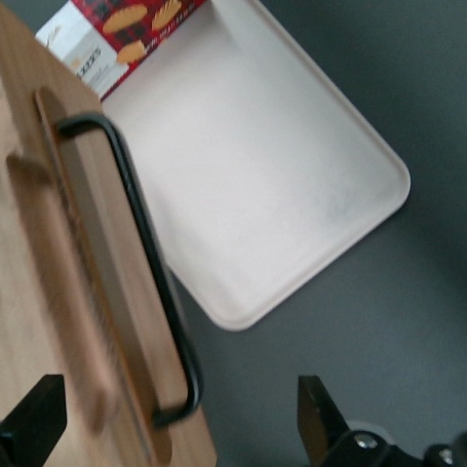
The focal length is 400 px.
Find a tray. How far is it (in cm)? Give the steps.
Position in the image: (266, 174)
Endpoints: (153, 56), (327, 265)
Size in the image = sqrt((327 - 153)^2 + (265 - 56)^2) = 272 px
Physical size: about 31.3 cm
Depth = focal length * physical size / size in the image = 400 * 31.3 / 272 = 46.0 cm
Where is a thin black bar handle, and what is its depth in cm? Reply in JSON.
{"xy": [70, 127], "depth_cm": 20.5}
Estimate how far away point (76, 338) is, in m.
0.175
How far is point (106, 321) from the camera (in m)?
0.191
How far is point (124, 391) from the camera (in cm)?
18.9
